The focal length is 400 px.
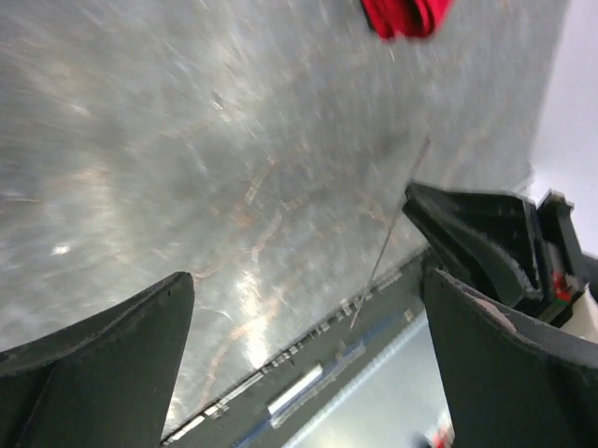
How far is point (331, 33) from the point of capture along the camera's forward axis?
27.0 cm

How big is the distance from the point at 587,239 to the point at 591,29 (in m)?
0.36

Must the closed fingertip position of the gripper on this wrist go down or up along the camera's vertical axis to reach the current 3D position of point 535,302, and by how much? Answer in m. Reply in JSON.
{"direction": "down", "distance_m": 0.024}

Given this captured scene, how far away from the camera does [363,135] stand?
331mm

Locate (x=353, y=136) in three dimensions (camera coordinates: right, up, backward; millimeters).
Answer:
(44, 70, -322)

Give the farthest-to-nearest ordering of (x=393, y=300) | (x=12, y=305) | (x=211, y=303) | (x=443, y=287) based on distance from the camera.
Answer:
(x=393, y=300)
(x=211, y=303)
(x=12, y=305)
(x=443, y=287)

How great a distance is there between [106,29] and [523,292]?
0.789 ft

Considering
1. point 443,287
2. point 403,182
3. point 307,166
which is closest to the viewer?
point 443,287

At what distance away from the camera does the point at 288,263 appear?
31.5 cm

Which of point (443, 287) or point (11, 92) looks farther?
point (11, 92)

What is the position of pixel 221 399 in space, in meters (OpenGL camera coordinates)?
(-0.059, -0.135, -0.311)

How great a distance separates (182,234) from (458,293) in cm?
17.0

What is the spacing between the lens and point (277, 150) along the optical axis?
269 mm

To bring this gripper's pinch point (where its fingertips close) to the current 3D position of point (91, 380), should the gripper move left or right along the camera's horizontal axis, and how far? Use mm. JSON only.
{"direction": "left", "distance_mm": 44}

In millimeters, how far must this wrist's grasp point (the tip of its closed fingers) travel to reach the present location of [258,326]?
179

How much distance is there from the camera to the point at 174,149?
0.22m

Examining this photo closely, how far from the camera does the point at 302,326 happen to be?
35.7 cm

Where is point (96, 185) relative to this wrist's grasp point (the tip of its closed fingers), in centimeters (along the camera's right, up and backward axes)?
(-10.0, 3.8, -4.6)

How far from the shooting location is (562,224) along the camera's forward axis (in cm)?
24.6

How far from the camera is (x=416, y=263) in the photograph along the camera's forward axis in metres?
0.48

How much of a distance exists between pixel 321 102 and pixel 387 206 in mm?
148

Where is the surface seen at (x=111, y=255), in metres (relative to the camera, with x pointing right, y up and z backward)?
(-0.097, -0.016, -0.212)

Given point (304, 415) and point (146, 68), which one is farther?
point (304, 415)

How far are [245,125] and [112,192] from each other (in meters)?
0.09

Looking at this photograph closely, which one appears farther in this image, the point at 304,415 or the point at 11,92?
the point at 304,415

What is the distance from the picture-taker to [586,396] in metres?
0.06

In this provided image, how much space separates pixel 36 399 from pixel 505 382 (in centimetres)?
8.8
